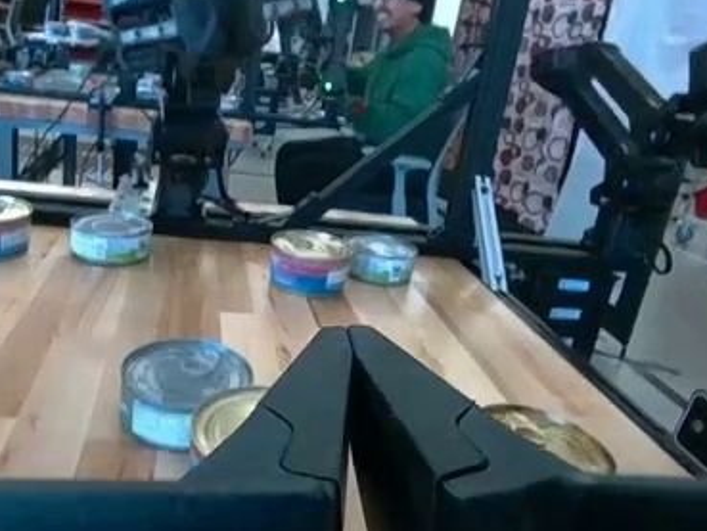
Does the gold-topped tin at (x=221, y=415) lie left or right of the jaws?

Easy: left.

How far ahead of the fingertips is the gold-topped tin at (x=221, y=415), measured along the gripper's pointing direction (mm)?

That'd be 202 millimetres.

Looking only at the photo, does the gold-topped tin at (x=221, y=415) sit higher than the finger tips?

No.

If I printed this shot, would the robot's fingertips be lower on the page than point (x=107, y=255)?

Yes.

